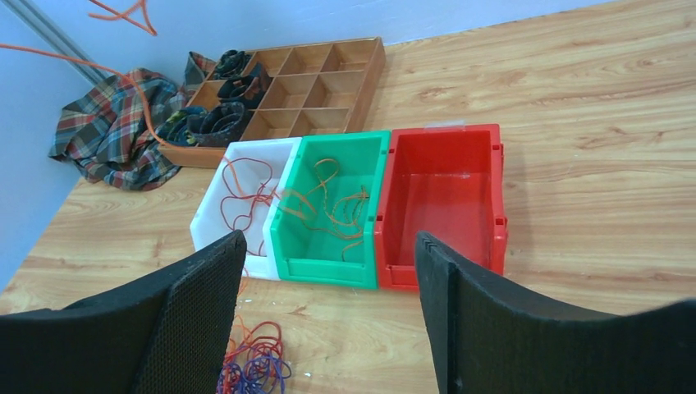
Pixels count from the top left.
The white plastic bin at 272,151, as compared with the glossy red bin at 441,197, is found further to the left in the image.
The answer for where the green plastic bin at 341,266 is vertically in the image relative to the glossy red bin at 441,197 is down.
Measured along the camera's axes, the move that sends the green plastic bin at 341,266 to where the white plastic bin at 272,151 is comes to 9.9 cm left, 13.8 cm up and 11.1 cm forward.
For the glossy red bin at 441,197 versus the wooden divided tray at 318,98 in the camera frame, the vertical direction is down.
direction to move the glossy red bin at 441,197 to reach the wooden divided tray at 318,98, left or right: left
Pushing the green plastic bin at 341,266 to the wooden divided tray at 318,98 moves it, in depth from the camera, farther
